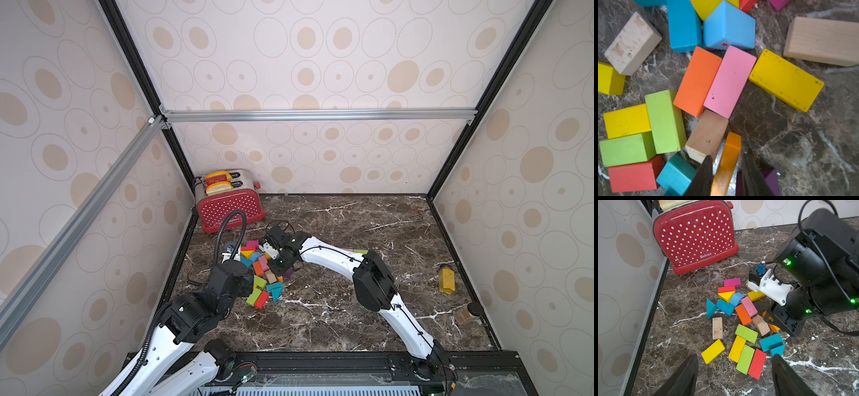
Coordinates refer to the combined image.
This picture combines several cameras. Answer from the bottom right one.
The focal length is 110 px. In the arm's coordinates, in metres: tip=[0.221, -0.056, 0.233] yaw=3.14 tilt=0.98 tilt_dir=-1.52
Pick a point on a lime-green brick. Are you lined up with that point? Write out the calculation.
Lime-green brick: at (745, 359)
Spot straight below the gripper: (740, 361)
Error right in the image ≈ 0.013 m
Error up in the image ≈ 0.004 m
Image right, in the arm's axes = (cos(yaw), sin(yaw)) = (cos(3.14), sin(3.14)) = (-1.000, 0.002)
Image up, in the arm's axes = (-sin(yaw), cos(yaw)) = (-0.002, -1.000)
Move = error right × image right + error up × image up = 0.013 × (-1.000, 0.002) + 0.004 × (-0.002, -1.000) = (-0.013, -0.004) m
Target = tip + move = (0.221, -0.056) + (-0.013, -0.004) = (0.208, -0.060) m
Length of the move = √((-0.013)² + (-0.004)²) = 0.014 m
Lined up (within 0.02 m)? 0.014 < 0.02, so yes
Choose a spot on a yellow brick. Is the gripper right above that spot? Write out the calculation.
Yellow brick: at (736, 348)
Spot straight below the gripper: (740, 361)
Error right in the image ≈ -0.008 m
Error up in the image ≈ 0.029 m
Image right, in the arm's axes = (cos(yaw), sin(yaw)) = (cos(3.14), sin(3.14)) = (-1.000, 0.002)
Image up, in the arm's axes = (-sin(yaw), cos(yaw)) = (-0.002, -1.000)
Move = error right × image right + error up × image up = -0.008 × (-1.000, 0.002) + 0.029 × (-0.002, -1.000) = (0.008, -0.029) m
Target = tip + move = (0.221, -0.056) + (0.008, -0.029) = (0.229, -0.085) m
Length of the move = √(0.008² + (-0.029)²) = 0.030 m
Lined up (within 0.02 m)? 0.030 ≥ 0.02, so no
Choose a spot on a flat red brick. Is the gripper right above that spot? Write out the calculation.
Flat red brick: at (757, 363)
Spot straight below the gripper: (740, 361)
Error right in the image ≈ 0.043 m
Error up in the image ≈ -0.006 m
Image right, in the arm's axes = (cos(yaw), sin(yaw)) = (cos(3.14), sin(3.14)) = (-1.000, 0.002)
Image up, in the arm's axes = (-sin(yaw), cos(yaw)) = (-0.002, -1.000)
Move = error right × image right + error up × image up = 0.043 × (-1.000, 0.002) + (-0.006) × (-0.002, -1.000) = (-0.043, 0.006) m
Target = tip + move = (0.221, -0.056) + (-0.043, 0.006) = (0.178, -0.050) m
Length of the move = √((-0.043)² + 0.006²) = 0.043 m
Lined up (within 0.02 m)? 0.043 ≥ 0.02, so no
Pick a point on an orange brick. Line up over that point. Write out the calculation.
Orange brick: at (743, 314)
Spot straight below the gripper: (740, 361)
Error right in the image ≈ 0.014 m
Error up in the image ≈ 0.119 m
Image right, in the arm's axes = (cos(yaw), sin(yaw)) = (cos(3.14), sin(3.14)) = (-1.000, 0.002)
Image up, in the arm's axes = (-sin(yaw), cos(yaw)) = (-0.002, -1.000)
Move = error right × image right + error up × image up = 0.014 × (-1.000, 0.002) + 0.119 × (-0.002, -1.000) = (-0.014, -0.119) m
Target = tip + move = (0.221, -0.056) + (-0.014, -0.119) = (0.207, -0.175) m
Length of the move = √((-0.014)² + (-0.119)²) = 0.120 m
Lined up before the move (within 0.02 m)? 0.120 ≥ 0.02, so no
